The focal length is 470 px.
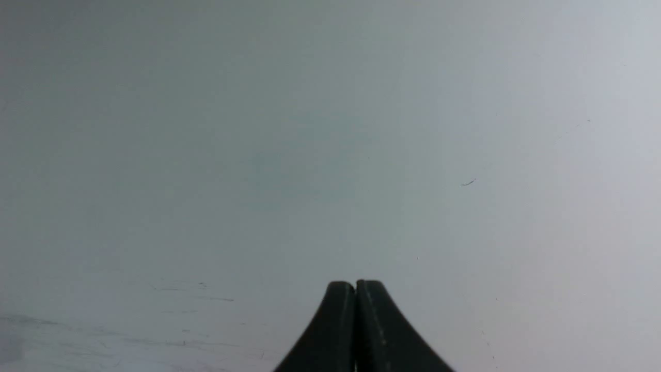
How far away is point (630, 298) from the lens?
367 millimetres

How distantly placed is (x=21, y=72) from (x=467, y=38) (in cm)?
37.1

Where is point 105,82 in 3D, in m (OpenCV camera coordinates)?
(-0.195, -0.093, 0.392)

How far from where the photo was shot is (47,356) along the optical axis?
0.409m

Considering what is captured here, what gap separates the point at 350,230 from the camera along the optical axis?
383 mm

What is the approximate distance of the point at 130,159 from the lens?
39.4cm

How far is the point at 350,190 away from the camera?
0.381m

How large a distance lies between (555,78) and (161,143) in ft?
1.048

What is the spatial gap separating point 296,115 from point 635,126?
26.3cm

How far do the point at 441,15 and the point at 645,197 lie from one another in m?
0.210

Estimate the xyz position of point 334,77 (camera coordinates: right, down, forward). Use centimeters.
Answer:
(-0.5, -9.4, 37.6)

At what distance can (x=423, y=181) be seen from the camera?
0.376m

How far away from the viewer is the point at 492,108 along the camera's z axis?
14.50 inches

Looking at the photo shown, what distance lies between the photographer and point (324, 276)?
386mm

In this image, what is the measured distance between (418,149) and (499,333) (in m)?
0.161

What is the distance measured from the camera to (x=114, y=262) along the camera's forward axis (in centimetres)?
40.1

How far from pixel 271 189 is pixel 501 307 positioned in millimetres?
208

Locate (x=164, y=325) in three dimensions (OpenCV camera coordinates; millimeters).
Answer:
(-150, 112, 400)
